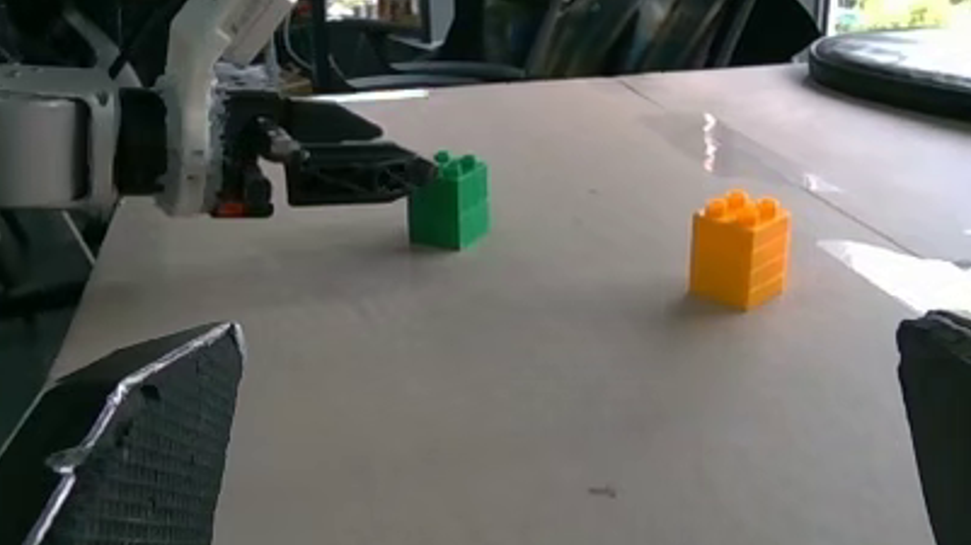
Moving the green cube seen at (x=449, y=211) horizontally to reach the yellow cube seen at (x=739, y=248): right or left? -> right
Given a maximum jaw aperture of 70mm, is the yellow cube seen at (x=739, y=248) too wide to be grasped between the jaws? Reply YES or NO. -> NO
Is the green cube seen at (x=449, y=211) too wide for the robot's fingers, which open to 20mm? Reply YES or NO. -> YES
